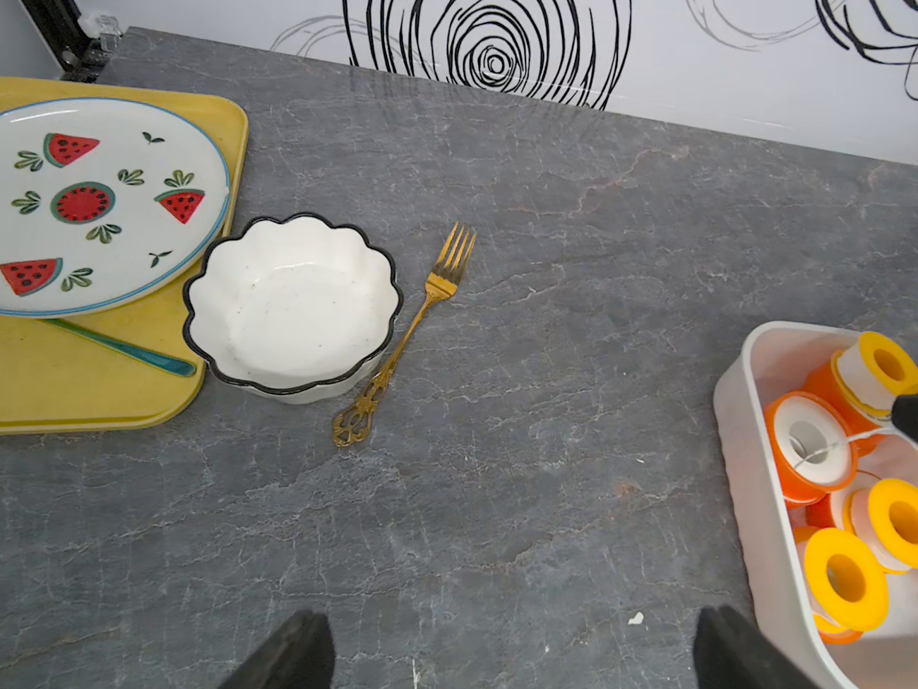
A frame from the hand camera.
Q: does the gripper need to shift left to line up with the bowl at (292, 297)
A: yes
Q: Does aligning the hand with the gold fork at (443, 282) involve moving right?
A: no
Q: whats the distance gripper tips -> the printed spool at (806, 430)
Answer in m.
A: around 0.344 m
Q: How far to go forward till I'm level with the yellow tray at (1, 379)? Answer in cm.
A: around 20.7 cm
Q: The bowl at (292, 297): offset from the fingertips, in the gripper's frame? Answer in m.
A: left 0.170 m; down 0.038 m; forward 0.286 m
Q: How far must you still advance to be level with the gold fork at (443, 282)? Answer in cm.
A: around 33.1 cm
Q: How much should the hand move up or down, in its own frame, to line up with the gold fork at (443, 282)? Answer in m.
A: down 0.042 m
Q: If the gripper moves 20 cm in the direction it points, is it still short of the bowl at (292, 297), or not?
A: yes
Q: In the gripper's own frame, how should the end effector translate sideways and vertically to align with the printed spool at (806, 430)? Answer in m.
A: right 0.222 m; down 0.118 m
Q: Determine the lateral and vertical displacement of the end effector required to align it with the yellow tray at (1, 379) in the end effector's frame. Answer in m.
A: left 0.333 m; down 0.062 m
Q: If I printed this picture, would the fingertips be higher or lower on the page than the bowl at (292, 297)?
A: lower
